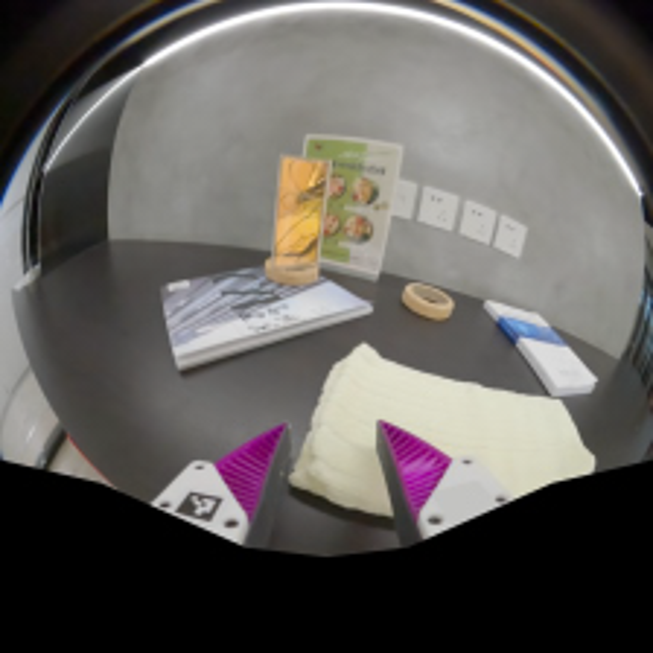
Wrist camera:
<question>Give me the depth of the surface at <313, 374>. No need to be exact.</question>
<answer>Estimated at 27 centimeters.</answer>
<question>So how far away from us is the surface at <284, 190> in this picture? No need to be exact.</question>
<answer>Its depth is about 38 centimeters.</answer>
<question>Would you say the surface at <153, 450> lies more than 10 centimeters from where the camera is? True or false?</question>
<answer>true</answer>
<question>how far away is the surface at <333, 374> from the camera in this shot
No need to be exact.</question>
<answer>27 centimeters from the camera.</answer>
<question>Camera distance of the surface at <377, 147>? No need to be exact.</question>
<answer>The camera is 42 centimeters from the surface at <377, 147>.</answer>
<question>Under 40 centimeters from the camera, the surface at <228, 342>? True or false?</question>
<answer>true</answer>
